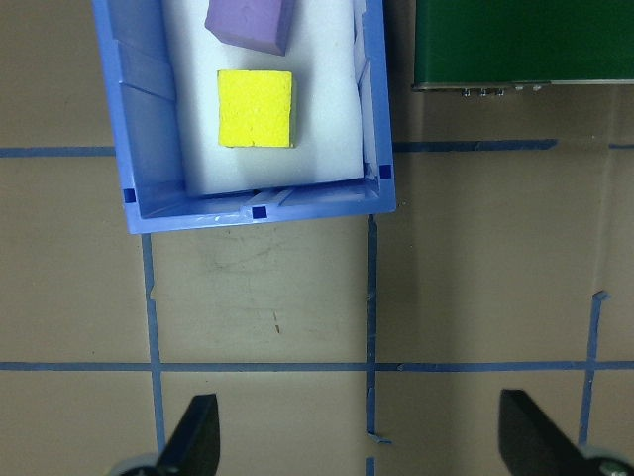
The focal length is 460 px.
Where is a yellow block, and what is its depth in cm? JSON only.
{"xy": [256, 109], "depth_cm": 39.4}
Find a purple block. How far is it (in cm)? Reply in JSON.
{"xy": [248, 22], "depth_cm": 39.1}
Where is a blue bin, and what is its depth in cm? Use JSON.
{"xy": [148, 150], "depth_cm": 38.2}
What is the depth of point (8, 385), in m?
0.553
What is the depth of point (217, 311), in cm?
52.2
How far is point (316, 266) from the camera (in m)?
0.507
